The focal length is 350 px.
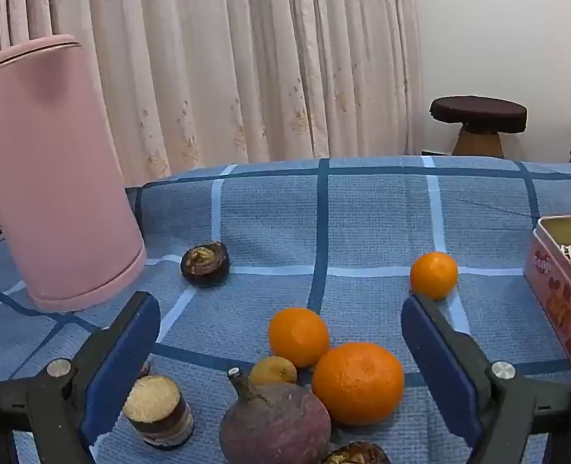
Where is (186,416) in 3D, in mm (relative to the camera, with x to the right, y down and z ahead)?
(-52, 99, 162)

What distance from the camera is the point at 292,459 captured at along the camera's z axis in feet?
0.40

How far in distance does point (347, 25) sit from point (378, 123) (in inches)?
26.91

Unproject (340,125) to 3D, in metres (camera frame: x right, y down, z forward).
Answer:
(0.276, -0.528, 1.667)

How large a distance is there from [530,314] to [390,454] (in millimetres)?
150

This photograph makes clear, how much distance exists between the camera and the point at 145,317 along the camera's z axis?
100 mm

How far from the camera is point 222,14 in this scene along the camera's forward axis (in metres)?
0.99

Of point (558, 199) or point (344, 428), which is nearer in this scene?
point (344, 428)

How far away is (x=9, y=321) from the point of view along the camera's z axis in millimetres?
247

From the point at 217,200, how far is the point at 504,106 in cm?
210.0

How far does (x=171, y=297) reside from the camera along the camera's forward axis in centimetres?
27.7

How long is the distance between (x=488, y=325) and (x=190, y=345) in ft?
0.68

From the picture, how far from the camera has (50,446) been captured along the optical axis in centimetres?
4.6

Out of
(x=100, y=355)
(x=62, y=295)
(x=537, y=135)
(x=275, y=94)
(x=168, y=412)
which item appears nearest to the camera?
(x=100, y=355)

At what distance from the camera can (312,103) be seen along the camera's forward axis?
1.45 meters

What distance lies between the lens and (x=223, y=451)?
0.13 meters

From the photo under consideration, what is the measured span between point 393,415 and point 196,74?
114.1 cm

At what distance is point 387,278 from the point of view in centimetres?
27.0

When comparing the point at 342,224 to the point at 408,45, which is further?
the point at 408,45

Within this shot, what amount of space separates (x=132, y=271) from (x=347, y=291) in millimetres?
196

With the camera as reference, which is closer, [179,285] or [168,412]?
[168,412]

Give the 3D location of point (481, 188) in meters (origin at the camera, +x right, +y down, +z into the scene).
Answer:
(0.186, -0.037, 0.291)

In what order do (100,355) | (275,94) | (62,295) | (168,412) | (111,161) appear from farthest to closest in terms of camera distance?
1. (275,94)
2. (111,161)
3. (62,295)
4. (168,412)
5. (100,355)
